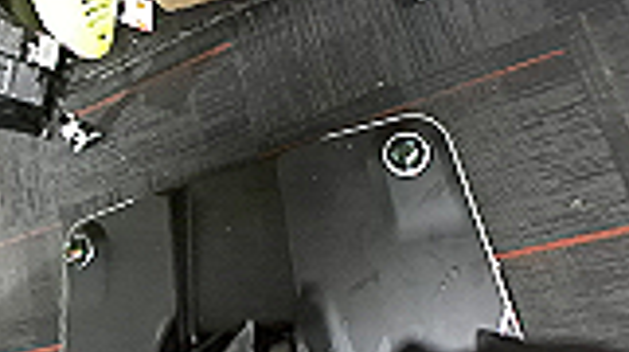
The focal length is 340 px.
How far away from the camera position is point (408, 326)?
0.387m

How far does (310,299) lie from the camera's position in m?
0.425

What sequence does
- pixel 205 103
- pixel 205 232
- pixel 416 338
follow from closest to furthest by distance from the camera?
pixel 416 338 < pixel 205 232 < pixel 205 103

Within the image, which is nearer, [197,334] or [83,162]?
[197,334]

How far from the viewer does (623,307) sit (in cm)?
59.3

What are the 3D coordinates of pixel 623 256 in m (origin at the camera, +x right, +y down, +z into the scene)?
(0.531, 0.138, 0.598)

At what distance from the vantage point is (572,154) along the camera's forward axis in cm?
62.7

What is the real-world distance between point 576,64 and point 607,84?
0.200ft

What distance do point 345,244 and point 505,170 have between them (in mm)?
405

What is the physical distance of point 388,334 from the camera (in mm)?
391

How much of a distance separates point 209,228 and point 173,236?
0.053 meters

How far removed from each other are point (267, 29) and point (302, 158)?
18.54 inches

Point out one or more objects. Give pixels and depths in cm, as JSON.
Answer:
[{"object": "dark grey carpet floor", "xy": [560, 131], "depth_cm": 63.4}]

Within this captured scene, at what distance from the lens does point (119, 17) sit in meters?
0.651

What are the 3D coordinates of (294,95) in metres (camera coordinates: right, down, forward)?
(-0.045, -0.181, 0.773)

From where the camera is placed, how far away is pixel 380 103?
0.723 m

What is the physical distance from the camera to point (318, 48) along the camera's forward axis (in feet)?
2.520

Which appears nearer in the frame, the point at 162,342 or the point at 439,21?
the point at 162,342
